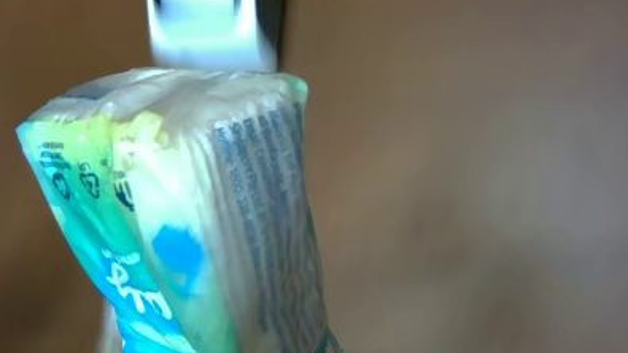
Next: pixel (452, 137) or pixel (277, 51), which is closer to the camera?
Pixel (452, 137).
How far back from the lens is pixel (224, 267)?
70 millimeters.
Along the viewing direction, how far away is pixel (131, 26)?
449 millimeters.
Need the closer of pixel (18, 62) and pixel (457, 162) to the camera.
Pixel (457, 162).
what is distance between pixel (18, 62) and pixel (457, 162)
429 millimeters.
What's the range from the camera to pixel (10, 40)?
503 millimeters.
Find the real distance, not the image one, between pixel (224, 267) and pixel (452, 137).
293 millimeters.
